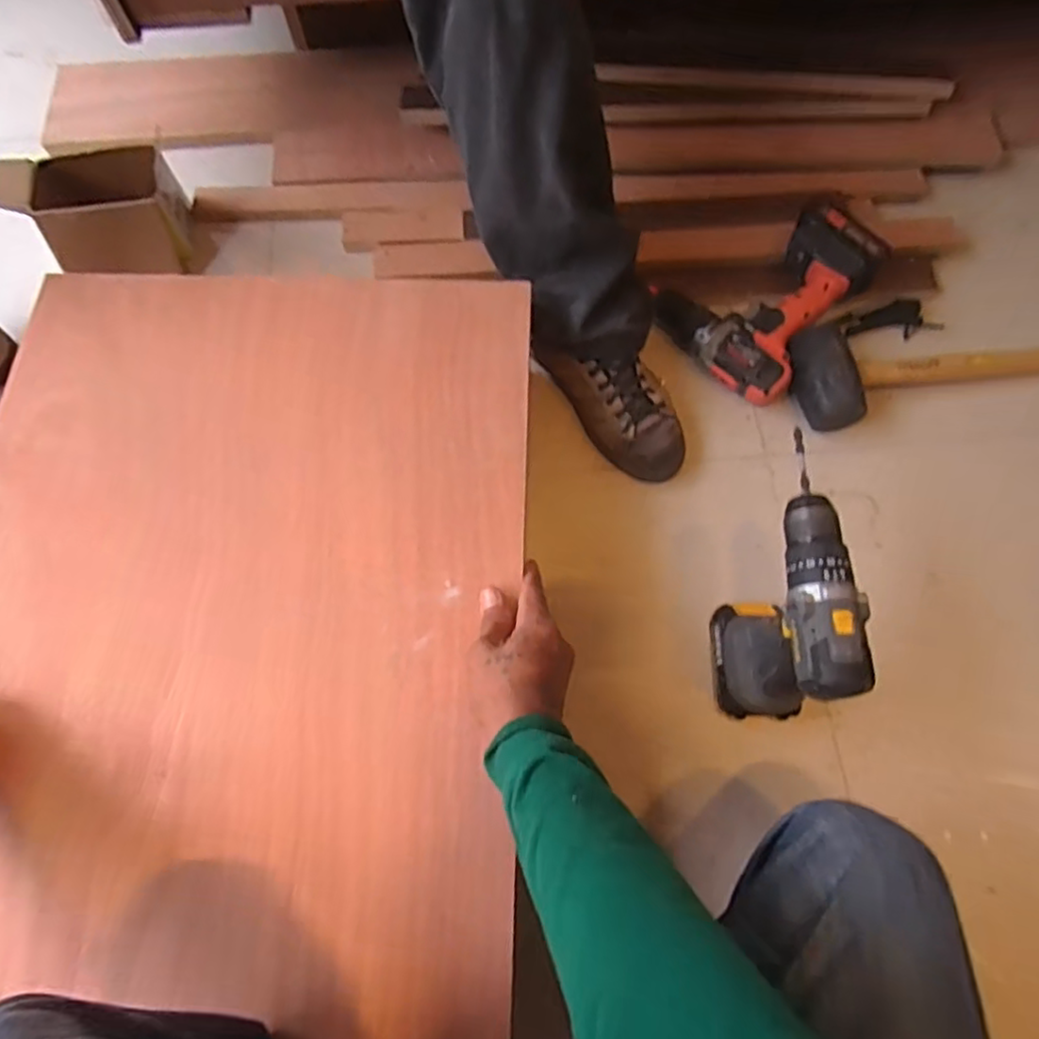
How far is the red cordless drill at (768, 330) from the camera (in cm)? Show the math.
Edge pixels: (842, 208), (704, 370)
Real span ≈ 25.2 cm
Span in pixels = √((842 − 704)² + (370 − 208)²) = 213 px
Focal length ≈ 650 px
Distance from the camera = focal length × real span ÷ span in pixels = 650 × 25.2 ÷ 213 = 76.9 cm
